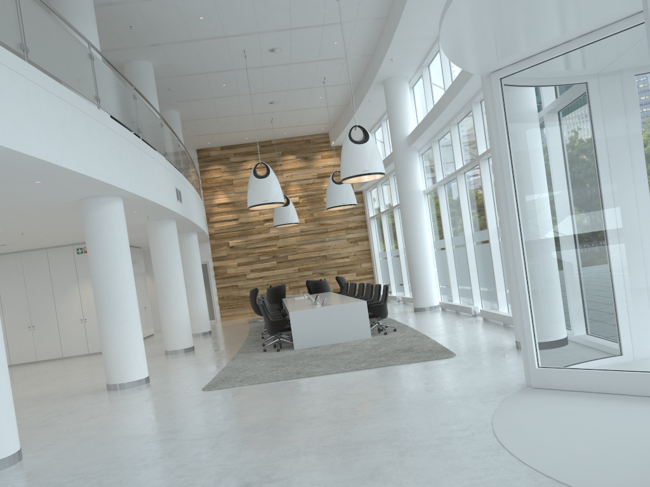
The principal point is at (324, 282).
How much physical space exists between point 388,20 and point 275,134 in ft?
30.8

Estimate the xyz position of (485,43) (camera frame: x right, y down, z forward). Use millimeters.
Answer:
(1330, -1985, 4670)

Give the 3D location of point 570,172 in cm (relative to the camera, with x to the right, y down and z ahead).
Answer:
(221, -99, 506)

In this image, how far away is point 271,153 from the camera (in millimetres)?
21790

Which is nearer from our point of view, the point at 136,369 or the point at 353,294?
the point at 136,369

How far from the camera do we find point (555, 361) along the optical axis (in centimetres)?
538

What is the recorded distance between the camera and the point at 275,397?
6.81m

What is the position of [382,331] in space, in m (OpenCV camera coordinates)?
(1.19, 1.01, 11.64)

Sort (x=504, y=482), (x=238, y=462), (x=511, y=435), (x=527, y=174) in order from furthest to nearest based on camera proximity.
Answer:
(x=527, y=174) → (x=238, y=462) → (x=511, y=435) → (x=504, y=482)

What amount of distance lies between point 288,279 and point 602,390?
17332mm

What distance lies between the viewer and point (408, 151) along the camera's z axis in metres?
14.6

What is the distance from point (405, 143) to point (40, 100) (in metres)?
9.88

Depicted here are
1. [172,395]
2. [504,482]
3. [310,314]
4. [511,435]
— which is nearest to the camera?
[504,482]

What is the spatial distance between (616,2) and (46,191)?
23.8ft

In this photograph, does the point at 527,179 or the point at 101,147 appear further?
the point at 101,147

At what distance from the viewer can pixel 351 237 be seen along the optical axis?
868 inches

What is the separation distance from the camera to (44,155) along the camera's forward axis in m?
6.33

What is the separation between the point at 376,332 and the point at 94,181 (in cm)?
619

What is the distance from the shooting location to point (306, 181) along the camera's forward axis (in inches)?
863

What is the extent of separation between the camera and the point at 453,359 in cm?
764

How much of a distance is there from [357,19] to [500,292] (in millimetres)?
6592

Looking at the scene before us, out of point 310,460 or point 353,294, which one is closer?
point 310,460

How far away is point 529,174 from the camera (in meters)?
5.36
